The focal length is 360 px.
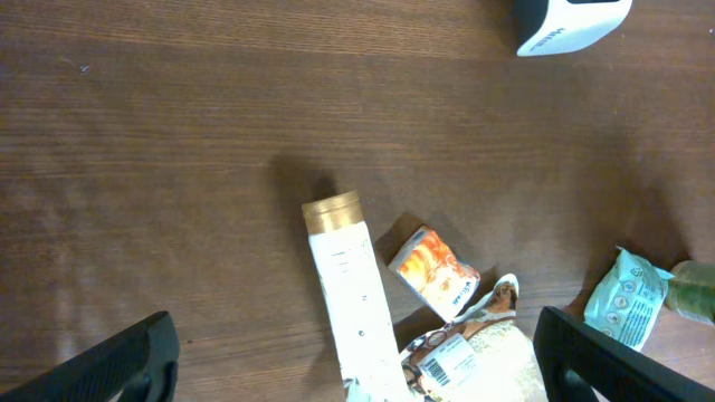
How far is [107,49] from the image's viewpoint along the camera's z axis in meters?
0.285

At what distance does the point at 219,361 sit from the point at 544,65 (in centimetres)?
42.8

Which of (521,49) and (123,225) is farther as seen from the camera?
(521,49)

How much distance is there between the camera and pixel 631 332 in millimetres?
371

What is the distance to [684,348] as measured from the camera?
17.05 inches

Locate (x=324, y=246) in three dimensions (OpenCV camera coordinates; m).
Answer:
(-0.027, 0.035, 0.286)

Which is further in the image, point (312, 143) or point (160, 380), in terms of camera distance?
point (312, 143)

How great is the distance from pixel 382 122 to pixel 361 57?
6.2 cm

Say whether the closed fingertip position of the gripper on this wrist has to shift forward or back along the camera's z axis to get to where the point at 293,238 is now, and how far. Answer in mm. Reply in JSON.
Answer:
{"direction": "forward", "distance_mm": 227}

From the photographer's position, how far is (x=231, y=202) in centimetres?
31.0

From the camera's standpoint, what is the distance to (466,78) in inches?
14.09

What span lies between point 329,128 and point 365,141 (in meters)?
0.036

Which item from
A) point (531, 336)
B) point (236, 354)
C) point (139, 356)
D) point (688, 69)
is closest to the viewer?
point (139, 356)

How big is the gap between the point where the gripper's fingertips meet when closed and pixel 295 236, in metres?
0.235

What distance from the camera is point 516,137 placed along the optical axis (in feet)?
1.222

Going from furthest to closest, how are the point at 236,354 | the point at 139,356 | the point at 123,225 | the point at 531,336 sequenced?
the point at 531,336
the point at 236,354
the point at 123,225
the point at 139,356

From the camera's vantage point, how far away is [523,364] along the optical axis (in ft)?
1.087

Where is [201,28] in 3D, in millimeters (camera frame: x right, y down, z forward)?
(-131, -145, 301)

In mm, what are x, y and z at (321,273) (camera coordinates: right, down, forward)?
(-31, 58, 294)

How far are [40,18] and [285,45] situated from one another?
0.183m

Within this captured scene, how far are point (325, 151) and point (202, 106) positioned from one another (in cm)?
10.9

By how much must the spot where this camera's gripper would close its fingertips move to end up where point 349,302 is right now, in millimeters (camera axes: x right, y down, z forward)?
(-7, 48, 199)

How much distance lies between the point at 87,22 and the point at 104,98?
2.35 inches

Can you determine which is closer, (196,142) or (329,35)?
(196,142)

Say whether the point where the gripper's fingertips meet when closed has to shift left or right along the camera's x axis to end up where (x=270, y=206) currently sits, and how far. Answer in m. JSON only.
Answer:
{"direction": "left", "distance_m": 0.076}

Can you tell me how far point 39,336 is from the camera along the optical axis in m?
0.279

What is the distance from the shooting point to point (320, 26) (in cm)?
32.3
